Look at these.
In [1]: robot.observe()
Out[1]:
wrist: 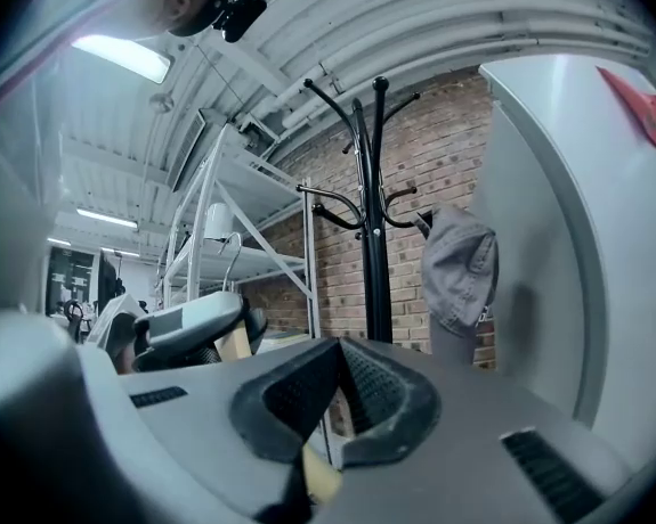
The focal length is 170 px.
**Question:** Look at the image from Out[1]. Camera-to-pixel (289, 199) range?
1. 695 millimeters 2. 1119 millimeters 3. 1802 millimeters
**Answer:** 2

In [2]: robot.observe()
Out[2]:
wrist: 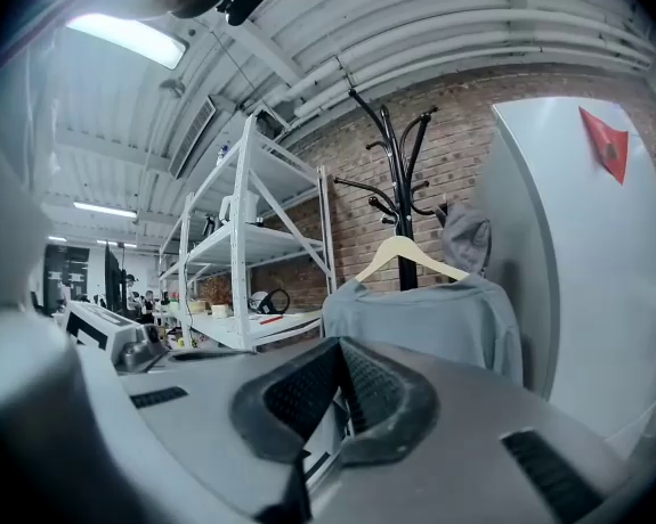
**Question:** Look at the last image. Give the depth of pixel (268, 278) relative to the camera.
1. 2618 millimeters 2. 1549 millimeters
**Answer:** 2

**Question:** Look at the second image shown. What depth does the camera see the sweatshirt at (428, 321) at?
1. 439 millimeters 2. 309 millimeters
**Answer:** 2

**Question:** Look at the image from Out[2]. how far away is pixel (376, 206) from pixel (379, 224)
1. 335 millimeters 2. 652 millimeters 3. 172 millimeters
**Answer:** 2

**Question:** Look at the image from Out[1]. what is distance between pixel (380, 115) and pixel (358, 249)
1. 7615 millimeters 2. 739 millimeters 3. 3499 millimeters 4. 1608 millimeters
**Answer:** 2

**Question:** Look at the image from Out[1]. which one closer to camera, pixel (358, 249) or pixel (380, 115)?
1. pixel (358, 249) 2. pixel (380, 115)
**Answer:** 2

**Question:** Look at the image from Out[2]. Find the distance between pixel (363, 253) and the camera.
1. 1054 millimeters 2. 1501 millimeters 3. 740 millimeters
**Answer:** 1

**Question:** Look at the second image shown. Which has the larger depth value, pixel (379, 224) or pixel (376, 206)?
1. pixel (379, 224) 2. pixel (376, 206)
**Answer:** 1

